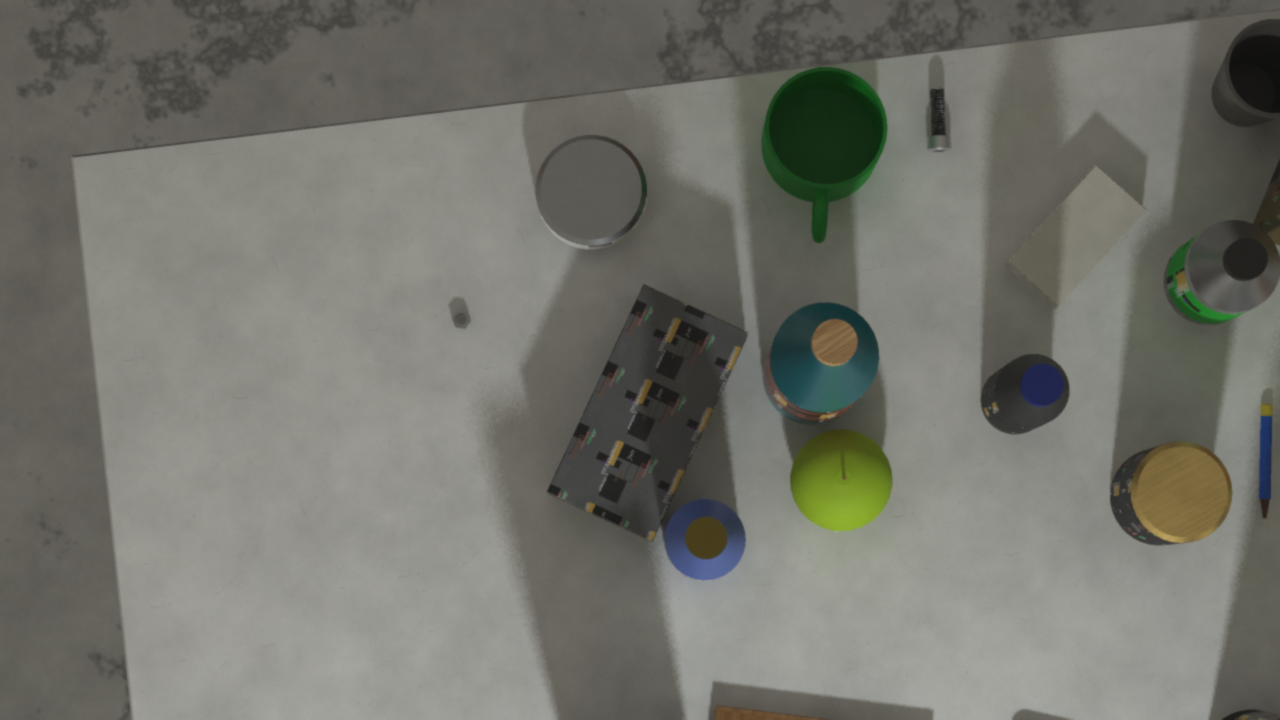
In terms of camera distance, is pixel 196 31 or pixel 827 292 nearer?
pixel 827 292

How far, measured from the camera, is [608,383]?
222.2cm

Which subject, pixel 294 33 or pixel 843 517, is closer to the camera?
pixel 843 517

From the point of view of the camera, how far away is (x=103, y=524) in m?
3.05

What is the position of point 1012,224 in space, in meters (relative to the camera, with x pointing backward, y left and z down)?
(-2.293, -0.287, -0.104)

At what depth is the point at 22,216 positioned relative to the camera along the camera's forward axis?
10.087 feet

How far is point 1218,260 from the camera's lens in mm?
2156

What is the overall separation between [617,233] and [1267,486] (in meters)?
0.53

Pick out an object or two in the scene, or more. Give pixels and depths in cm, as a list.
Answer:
- can [1171,494]: 216.5 cm

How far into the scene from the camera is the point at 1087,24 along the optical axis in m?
3.08

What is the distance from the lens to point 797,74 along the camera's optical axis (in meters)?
2.22

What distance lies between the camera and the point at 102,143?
3.08 meters

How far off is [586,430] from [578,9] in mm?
963

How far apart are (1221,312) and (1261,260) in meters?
0.07

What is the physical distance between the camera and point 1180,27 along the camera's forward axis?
230.4 centimetres

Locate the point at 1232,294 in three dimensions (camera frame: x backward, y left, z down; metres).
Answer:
(-2.164, -0.431, -0.048)

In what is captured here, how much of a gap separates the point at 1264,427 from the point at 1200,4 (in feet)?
3.02
